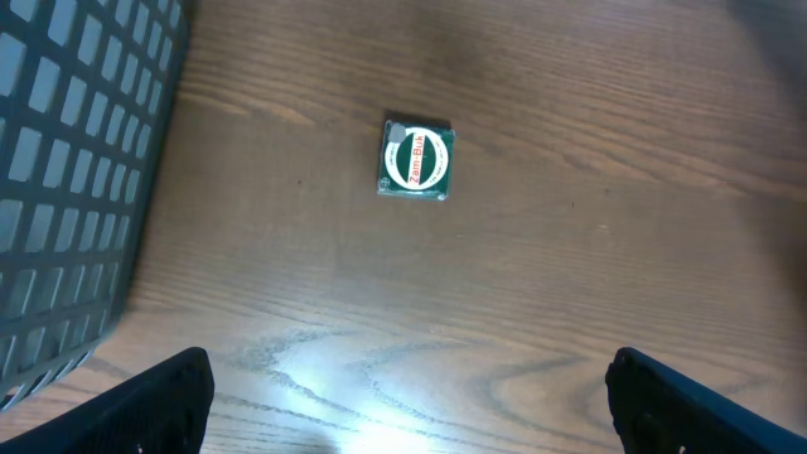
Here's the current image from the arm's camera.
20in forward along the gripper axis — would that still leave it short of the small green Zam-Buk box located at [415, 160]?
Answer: No
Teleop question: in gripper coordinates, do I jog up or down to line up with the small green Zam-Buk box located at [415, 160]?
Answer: Down
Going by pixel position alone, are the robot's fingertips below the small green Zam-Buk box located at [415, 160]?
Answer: Yes
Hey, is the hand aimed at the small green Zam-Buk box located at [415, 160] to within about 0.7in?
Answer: No
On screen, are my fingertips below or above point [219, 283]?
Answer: Below
